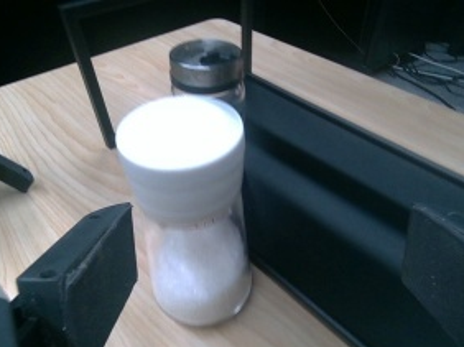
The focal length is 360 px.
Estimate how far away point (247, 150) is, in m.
0.326
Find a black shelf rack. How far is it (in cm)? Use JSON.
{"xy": [380, 214], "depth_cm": 26.8}
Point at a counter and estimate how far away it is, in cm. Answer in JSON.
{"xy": [50, 140], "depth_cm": 35.7}
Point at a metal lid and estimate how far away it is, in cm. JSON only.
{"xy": [208, 66], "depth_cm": 22.7}
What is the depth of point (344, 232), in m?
0.256
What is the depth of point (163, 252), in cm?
17.5
